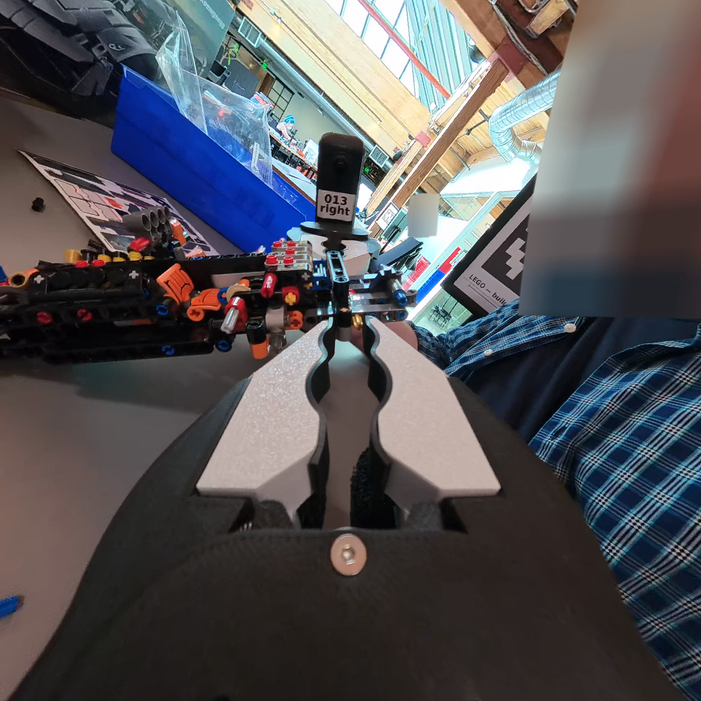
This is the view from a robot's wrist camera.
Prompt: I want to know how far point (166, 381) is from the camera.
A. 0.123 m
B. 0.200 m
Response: B.

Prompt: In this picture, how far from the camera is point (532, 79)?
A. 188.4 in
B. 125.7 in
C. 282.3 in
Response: B.

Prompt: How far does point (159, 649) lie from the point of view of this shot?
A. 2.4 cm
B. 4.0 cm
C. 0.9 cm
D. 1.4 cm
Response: B.

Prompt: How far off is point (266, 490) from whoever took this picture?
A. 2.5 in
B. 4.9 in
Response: A.

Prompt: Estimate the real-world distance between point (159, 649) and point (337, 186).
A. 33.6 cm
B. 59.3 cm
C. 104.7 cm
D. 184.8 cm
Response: A.

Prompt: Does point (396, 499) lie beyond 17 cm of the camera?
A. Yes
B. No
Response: B.

